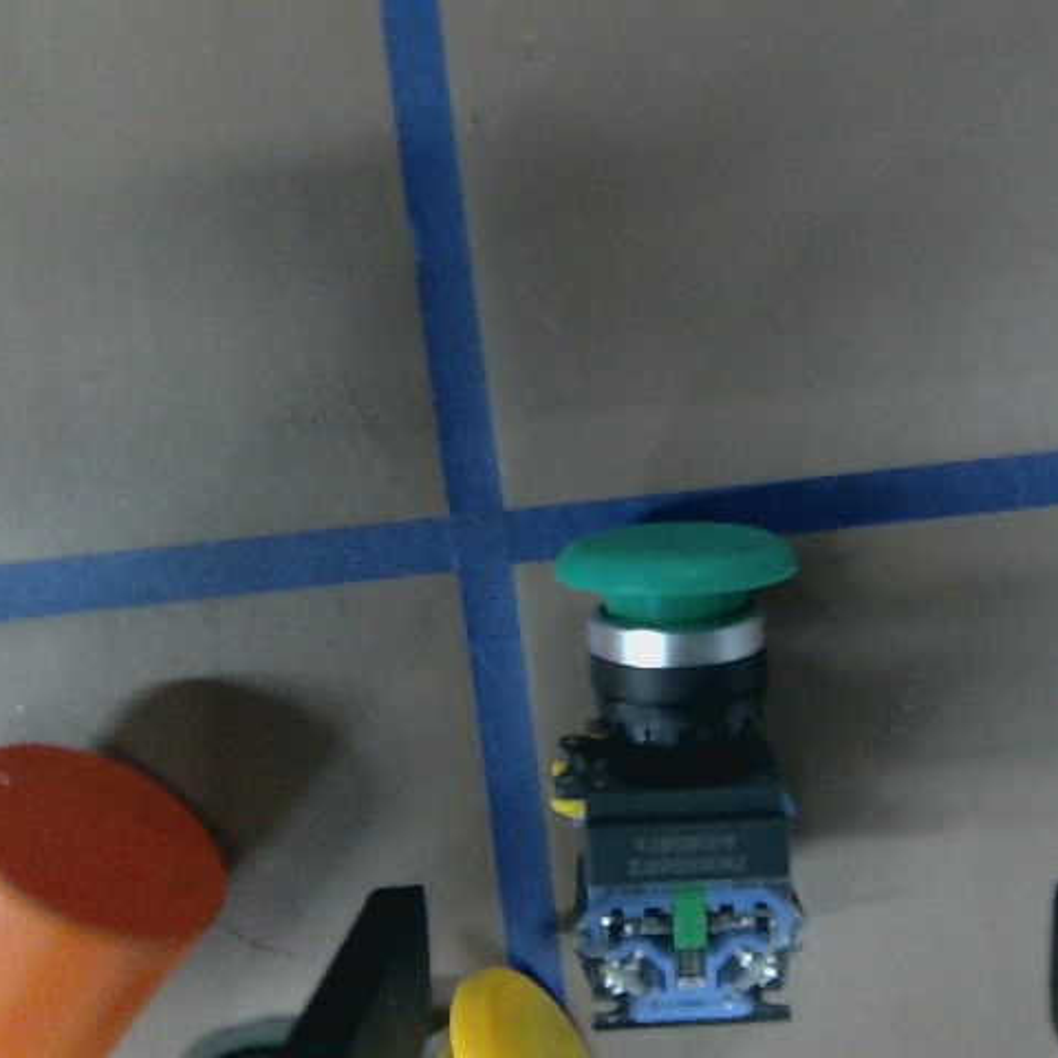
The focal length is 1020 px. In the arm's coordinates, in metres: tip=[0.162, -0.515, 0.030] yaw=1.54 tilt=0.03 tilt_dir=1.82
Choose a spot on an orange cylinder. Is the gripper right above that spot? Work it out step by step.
Orange cylinder: pixel (91, 876)
Spot straight below the gripper: (745, 899)
Error right in the image ≈ -0.098 m
Error up in the image ≈ 0.008 m
Image right, in the arm's axes = (cos(yaw), sin(yaw)) = (cos(1.54), sin(1.54)) = (0.031, 1.000)
Image up, in the arm's axes = (-sin(yaw), cos(yaw)) = (-1.000, 0.031)
Move = error right * image right + error up * image up = -0.098 * (0.031, 1.000) + 0.008 * (-1.000, 0.031) = (-0.011, -0.098) m
New position = tip + move = (0.162, -0.515) + (-0.011, -0.098) = (0.151, -0.613) m
Distance to move = sqrt((-0.011)^2 + (-0.098)^2) = 0.099 m
Lined up (within 0.02 m)? 0.099 >= 0.02, so no
